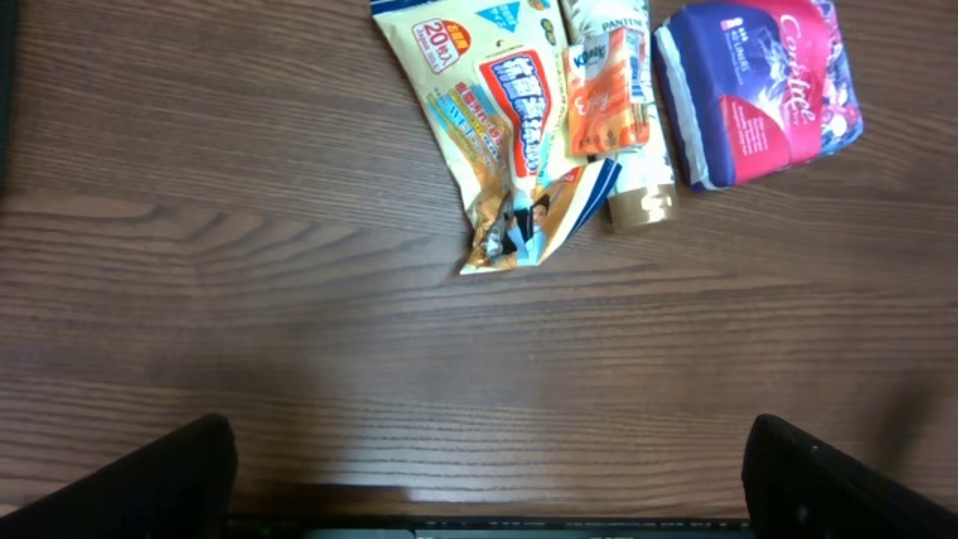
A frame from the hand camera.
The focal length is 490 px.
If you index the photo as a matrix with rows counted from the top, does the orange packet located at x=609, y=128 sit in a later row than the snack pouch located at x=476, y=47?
Yes.

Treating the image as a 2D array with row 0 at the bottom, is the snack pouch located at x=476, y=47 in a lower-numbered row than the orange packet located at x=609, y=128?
No.

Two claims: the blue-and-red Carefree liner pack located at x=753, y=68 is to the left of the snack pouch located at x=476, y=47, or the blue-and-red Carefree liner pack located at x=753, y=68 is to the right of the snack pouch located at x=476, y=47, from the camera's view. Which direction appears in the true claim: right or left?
Right.

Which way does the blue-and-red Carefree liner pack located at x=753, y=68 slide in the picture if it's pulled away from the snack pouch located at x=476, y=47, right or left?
Right.

